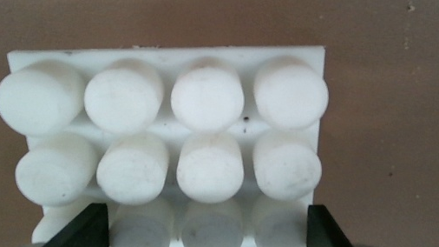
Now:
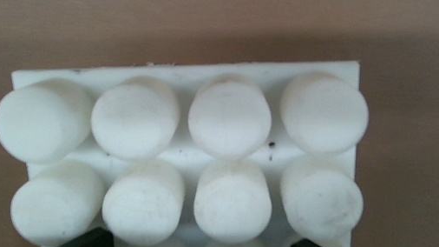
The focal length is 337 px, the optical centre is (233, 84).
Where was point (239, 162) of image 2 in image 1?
moved
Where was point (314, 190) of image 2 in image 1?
moved
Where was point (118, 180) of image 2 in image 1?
moved
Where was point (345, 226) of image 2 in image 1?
moved
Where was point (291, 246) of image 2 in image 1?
on the gripper
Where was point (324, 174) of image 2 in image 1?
moved
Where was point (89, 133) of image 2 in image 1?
moved
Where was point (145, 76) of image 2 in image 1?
moved
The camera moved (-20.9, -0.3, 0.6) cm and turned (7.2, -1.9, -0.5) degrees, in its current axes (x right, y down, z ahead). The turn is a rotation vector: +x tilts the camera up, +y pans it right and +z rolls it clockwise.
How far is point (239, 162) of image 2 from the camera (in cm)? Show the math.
Same point in image 1: it moved, so can't triangulate
Estimated depth ≈ 10.3 cm
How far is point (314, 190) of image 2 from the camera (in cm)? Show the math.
Same point in image 1: it moved, so can't triangulate
Estimated depth ≈ 9.6 cm
